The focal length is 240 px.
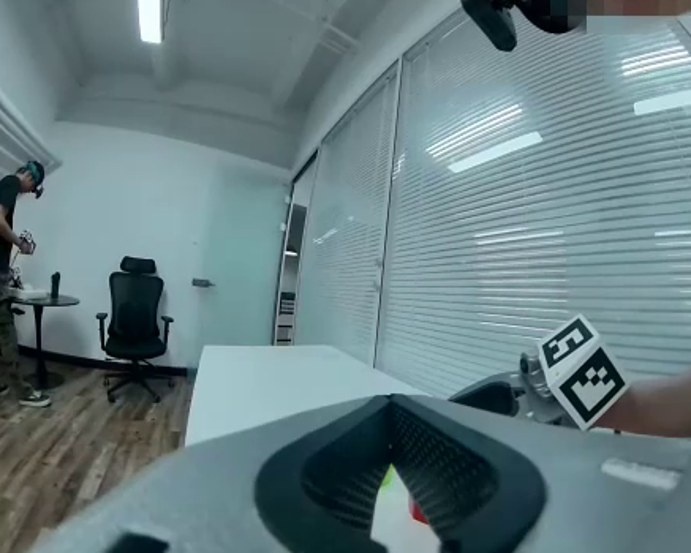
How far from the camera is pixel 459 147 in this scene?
0.710 m

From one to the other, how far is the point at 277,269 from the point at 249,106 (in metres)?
2.229

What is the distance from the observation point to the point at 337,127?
5.882 ft

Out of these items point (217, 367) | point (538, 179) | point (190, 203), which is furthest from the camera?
point (190, 203)

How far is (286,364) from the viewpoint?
2.942 feet

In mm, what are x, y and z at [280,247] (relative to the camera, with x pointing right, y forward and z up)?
(-801, 2937, 360)

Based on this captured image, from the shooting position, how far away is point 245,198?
9.087 ft

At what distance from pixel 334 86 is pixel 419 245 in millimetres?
2355

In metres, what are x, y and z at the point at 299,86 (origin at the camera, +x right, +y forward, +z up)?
(-0.689, 2.714, 2.511)

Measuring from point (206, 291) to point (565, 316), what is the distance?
2960 millimetres

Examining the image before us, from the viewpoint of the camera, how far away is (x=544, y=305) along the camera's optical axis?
43.1cm

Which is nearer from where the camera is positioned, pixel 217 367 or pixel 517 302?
pixel 517 302

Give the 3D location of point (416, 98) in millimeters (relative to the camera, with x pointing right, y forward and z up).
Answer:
(308, 949, 854)

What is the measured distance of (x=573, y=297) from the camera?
1.230ft

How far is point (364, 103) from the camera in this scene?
1.447 m

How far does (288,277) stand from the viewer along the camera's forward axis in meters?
2.939

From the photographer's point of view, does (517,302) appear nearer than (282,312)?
Yes

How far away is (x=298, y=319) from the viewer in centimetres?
188.9

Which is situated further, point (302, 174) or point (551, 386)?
point (302, 174)

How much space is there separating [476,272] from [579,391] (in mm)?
525

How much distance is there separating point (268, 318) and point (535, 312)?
2779 millimetres

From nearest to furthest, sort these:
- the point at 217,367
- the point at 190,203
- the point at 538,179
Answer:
1. the point at 538,179
2. the point at 217,367
3. the point at 190,203

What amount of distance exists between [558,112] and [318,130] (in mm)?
2323
